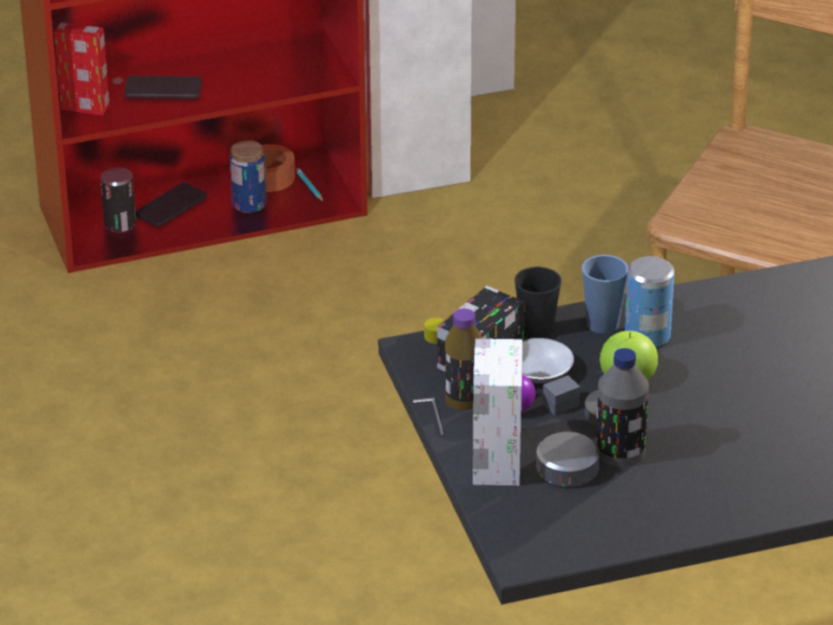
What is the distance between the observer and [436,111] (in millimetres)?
6050

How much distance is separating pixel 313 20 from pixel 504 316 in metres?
2.038

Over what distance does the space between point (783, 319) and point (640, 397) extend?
0.423 metres

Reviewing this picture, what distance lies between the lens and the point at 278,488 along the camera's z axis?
5360 millimetres

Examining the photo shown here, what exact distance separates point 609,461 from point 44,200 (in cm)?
231.3

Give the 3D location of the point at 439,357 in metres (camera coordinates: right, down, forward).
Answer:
(0.033, 0.064, 4.172)

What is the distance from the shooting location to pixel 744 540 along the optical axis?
388.2cm

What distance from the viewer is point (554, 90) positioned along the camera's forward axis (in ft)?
21.251

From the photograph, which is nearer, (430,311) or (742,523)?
(742,523)

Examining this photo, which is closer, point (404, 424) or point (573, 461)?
point (573, 461)

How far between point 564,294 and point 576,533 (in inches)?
78.25

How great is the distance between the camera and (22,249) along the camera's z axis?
5987mm

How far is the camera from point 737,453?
4026 mm

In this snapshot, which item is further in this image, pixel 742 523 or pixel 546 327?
pixel 546 327

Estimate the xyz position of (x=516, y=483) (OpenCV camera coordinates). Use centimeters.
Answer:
(13.6, 23.2, 397.0)

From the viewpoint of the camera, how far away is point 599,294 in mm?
4205

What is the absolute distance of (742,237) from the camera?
204.61 inches
